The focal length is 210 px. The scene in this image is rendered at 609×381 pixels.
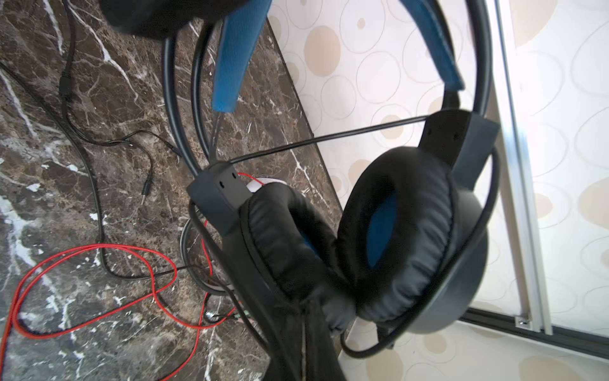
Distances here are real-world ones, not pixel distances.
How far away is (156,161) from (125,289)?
180 mm

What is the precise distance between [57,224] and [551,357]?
0.951m

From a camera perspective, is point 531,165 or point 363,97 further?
point 363,97

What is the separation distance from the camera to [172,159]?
360 millimetres

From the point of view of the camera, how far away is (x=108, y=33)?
0.316 metres

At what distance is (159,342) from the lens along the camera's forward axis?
0.322 m

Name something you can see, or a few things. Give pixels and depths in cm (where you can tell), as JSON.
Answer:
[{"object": "plug", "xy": [145, 191], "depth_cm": 32.5}, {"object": "black cable", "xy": [328, 138]}]

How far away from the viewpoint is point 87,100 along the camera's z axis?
11.55 inches

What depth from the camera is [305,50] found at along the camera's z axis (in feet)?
1.846

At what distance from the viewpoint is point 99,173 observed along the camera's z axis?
0.965 feet

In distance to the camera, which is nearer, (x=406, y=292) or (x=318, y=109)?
(x=406, y=292)

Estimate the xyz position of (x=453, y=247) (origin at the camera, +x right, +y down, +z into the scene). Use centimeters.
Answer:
(6.9, 2.6, 9.9)

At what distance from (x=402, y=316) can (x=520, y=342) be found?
2.334 feet

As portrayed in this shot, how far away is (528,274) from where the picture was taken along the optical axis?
1.530 feet

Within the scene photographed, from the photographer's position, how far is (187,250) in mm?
361

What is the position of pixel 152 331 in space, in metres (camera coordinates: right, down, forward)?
(-0.226, 0.200, 0.317)

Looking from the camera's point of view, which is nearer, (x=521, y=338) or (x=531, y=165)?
(x=531, y=165)

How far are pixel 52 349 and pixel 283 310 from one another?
0.335 m
